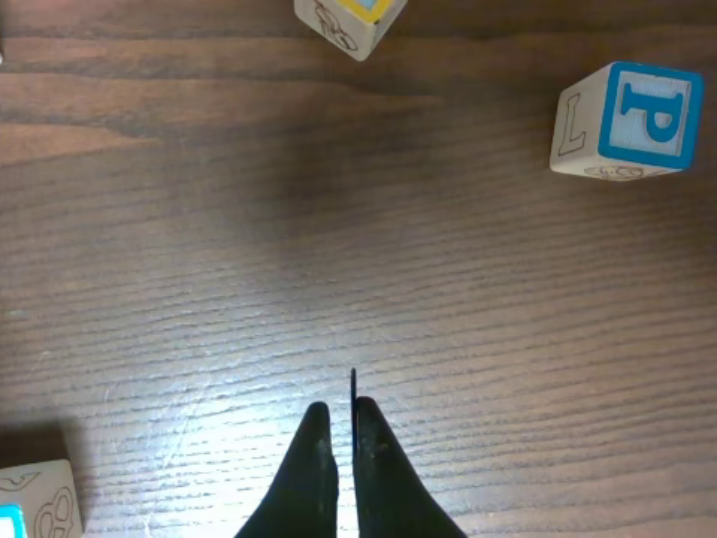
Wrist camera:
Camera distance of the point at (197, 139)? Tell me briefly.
About 16.6 cm.
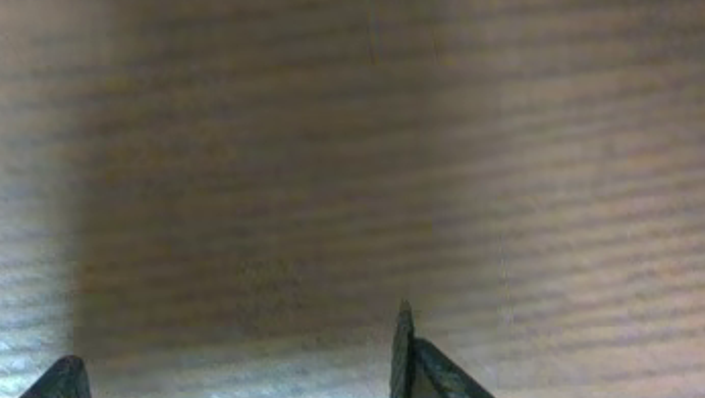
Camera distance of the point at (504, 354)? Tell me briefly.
About 12.8 cm.
